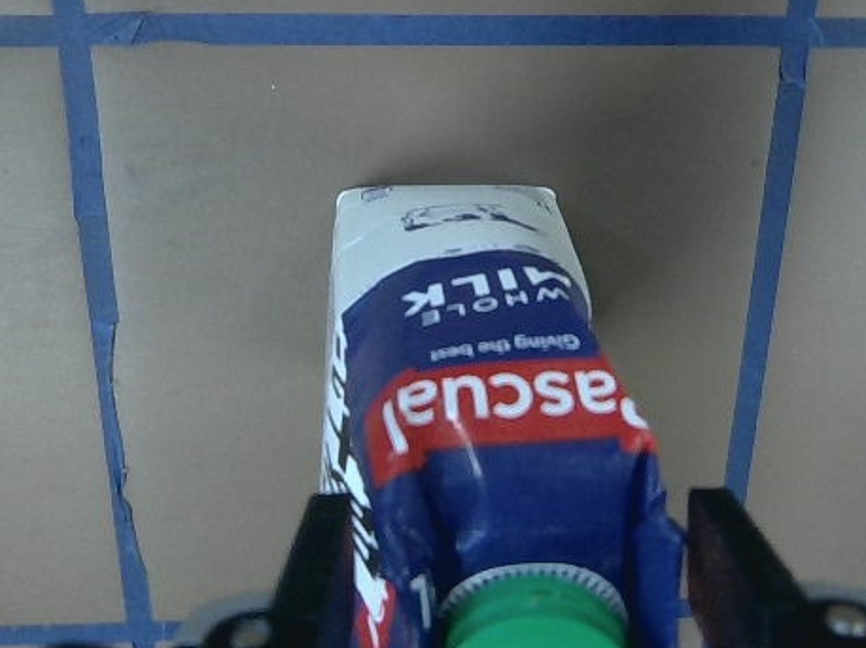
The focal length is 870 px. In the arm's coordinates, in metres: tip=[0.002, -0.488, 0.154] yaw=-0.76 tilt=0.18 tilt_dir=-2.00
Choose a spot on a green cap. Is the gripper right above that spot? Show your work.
Green cap: at (522, 622)
Going straight down, the gripper lands at: (462, 265)
Error right in the picture ~ -0.004 m
Error up in the picture ~ 0.007 m (as if seen from straight overhead; perspective puts the point's pixel below the landing spot)
Picture right, in the arm's axes = (cos(yaw), sin(yaw)) = (cos(-0.76), sin(-0.76)) = (0.725, -0.689)
Picture up, in the arm's axes = (-sin(yaw), cos(yaw)) = (0.689, 0.725)
Move = error right * picture right + error up * picture up = -0.004 * (0.725, -0.689) + 0.007 * (0.689, 0.725) = (0.002, 0.008) m
Goal = tip + move = (0.002, -0.488) + (0.002, 0.008) = (0.004, -0.480) m
Length of the move = sqrt(0.002**2 + 0.008**2) = 0.008 m
Lined up (within 0.02 m)? 0.008 < 0.02, so yes
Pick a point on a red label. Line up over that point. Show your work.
Red label: at (539, 401)
Going straight down, the gripper lands at: (462, 265)
Error right in the picture ~ 0.002 m
Error up in the picture ~ 0.030 m (as if seen from straight overhead; perspective puts the point's pixel below the landing spot)
Picture right, in the arm's axes = (cos(yaw), sin(yaw)) = (cos(-0.76), sin(-0.76)) = (0.725, -0.689)
Picture up, in the arm's axes = (-sin(yaw), cos(yaw)) = (0.689, 0.725)
Move = error right * picture right + error up * picture up = 0.002 * (0.725, -0.689) + 0.030 * (0.689, 0.725) = (0.022, 0.020) m
Goal = tip + move = (0.002, -0.488) + (0.022, 0.020) = (0.024, -0.468) m
Length of the move = sqrt(0.022**2 + 0.020**2) = 0.030 m
Lined up before moving (within 0.02 m)? 0.030 >= 0.02, so no
